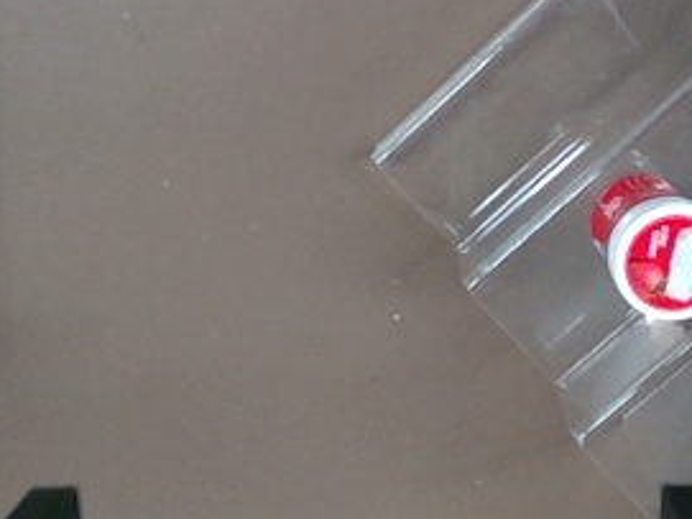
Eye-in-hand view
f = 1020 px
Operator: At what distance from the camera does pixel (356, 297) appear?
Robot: Approximately 0.621 metres.
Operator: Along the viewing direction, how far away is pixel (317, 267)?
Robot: Approximately 0.619 metres.
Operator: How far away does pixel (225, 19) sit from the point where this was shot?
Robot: Approximately 0.586 metres.
